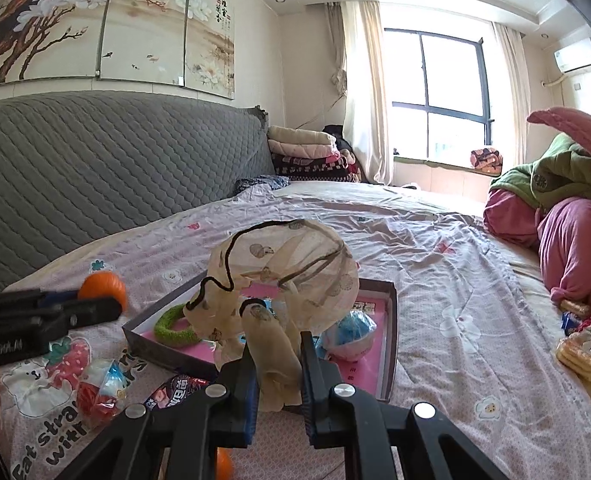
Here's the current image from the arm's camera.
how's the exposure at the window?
blown out, very bright
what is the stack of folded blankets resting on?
The folded blankets are stacked on the bed.
From where this photo was taken, how far away is the beige drawstring cloth bag at pixel (284, 272)? Use cm. Format: JSON
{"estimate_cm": 11.9}
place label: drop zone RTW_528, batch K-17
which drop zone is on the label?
RTW_528
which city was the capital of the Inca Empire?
Cusco
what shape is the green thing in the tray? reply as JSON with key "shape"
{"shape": "ring"}
